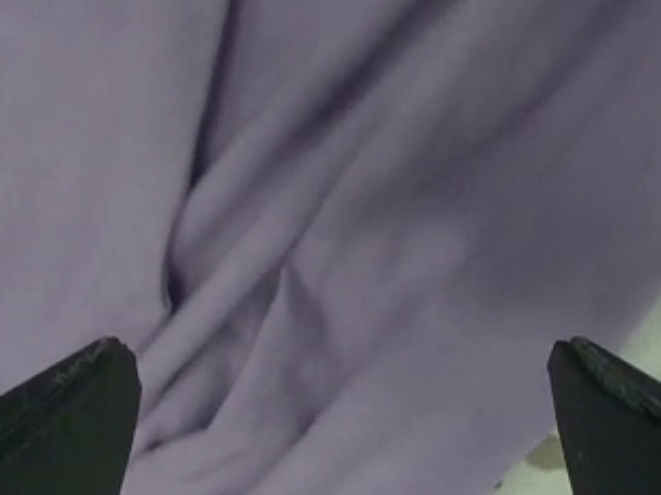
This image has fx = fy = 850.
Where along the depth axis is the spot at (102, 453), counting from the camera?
0.129 m
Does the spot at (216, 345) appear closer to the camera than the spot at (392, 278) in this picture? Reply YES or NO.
NO
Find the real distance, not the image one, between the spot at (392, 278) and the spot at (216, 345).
0.061 m
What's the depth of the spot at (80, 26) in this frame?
0.212 m
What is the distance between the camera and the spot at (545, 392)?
0.194 m
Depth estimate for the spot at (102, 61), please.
0.213 m
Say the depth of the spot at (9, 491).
0.094 m
